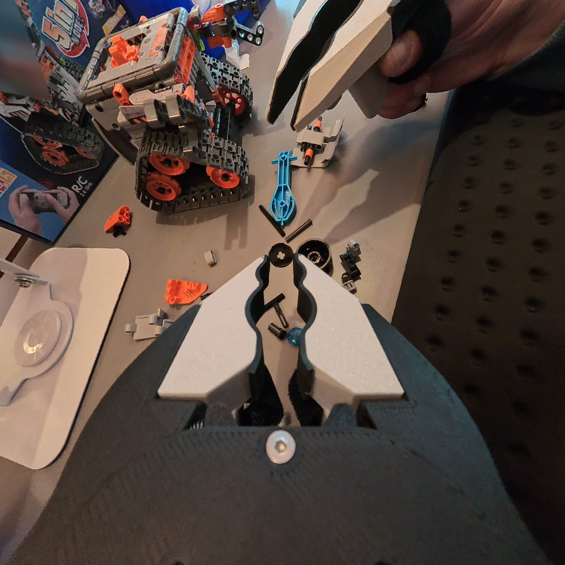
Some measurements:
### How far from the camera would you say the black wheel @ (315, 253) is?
20.7 cm.

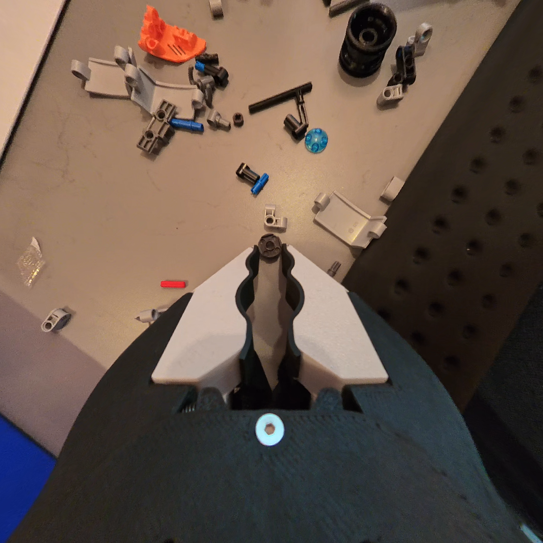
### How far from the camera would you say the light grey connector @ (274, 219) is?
15.3 cm.

